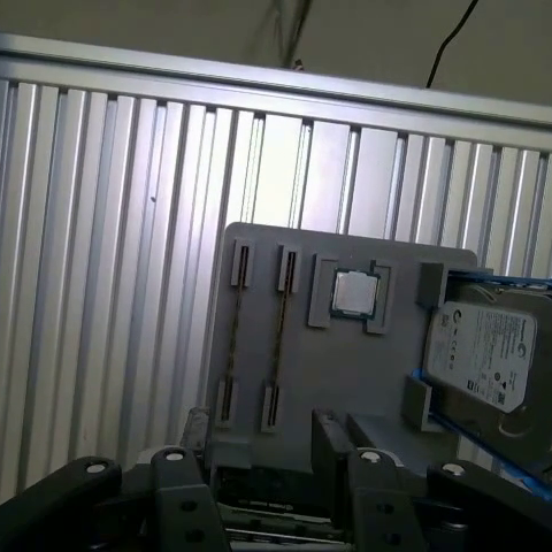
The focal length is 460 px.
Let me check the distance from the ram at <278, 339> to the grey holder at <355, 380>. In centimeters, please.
Around 7.2 cm.
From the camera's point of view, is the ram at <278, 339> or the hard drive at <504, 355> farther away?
That's the ram.
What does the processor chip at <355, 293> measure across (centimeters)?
Somewhere near 3.3 cm.
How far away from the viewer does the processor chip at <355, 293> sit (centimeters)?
Somewhere near 35.4 cm.
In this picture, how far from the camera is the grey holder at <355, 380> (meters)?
Somewhere near 0.369 m.
